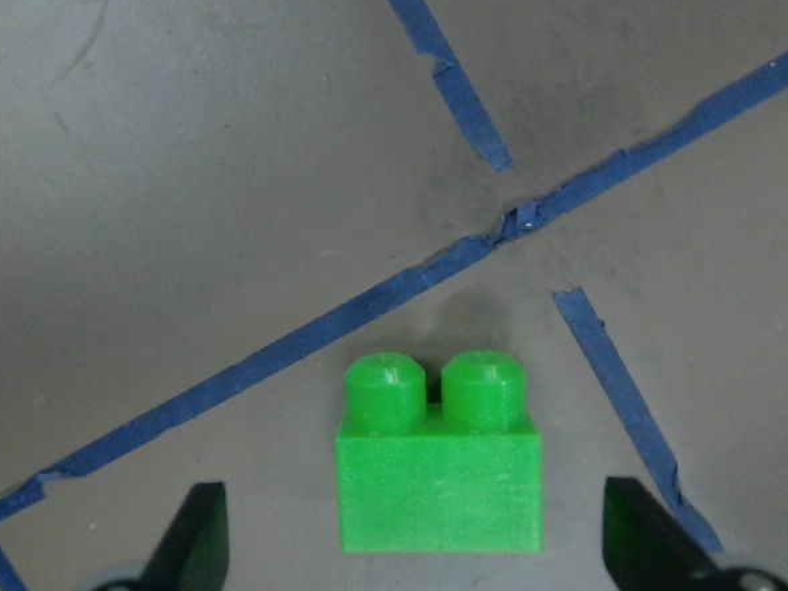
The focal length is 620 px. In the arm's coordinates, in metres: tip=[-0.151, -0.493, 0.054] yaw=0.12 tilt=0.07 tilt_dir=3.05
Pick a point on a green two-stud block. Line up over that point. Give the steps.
Green two-stud block: at (445, 477)
Going straight down, the gripper lands at: (412, 459)
Error right in the image ≈ 0.010 m
Error up in the image ≈ -0.005 m
Image right, in the arm's axes = (cos(yaw), sin(yaw)) = (cos(0.12), sin(0.12)) = (0.993, 0.120)
Image up, in the arm's axes = (-sin(yaw), cos(yaw)) = (-0.120, 0.993)
Move = error right × image right + error up × image up = 0.010 × (0.993, 0.120) + (-0.005) × (-0.120, 0.993) = (0.011, -0.004) m
New position = tip + move = (-0.151, -0.493) + (0.011, -0.004) = (-0.140, -0.497) m
Distance to move = √(0.011² + (-0.004)²) = 0.012 m
Lined up already (within 0.02 m)? 0.012 < 0.02, so yes
